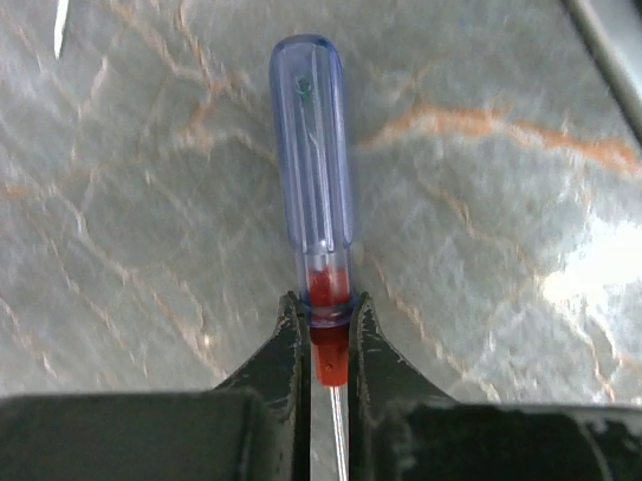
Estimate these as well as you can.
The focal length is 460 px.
<question>Pixel (x=23, y=205) or the blue-handled screwdriver at (x=310, y=141): which one is farther away from the camera?</question>
<answer>pixel (x=23, y=205)</answer>
<question>What depth would a depth sensor at the camera report for pixel (x=357, y=156)? Give it in cm.</question>
<answer>~14.2cm</answer>
<question>i need the depth for pixel (x=313, y=124)
Give it in cm.</question>
<answer>~12.6cm</answer>
<question>Can you measure the blue-handled screwdriver at (x=310, y=141) to pixel (x=134, y=348)? Give it in cm.</question>
<answer>~11.4cm</answer>
<question>need distance pixel (x=486, y=314) to pixel (x=357, y=156)
Give it in cm.</question>
<answer>~6.4cm</answer>
<question>how far away is pixel (x=304, y=197) from pixel (x=313, y=124)
Give it in cm.</question>
<answer>~2.0cm</answer>
<question>How far away does pixel (x=134, y=348) sit from the point where this was shot? Give it in cm.</question>
<answer>~18.4cm</answer>
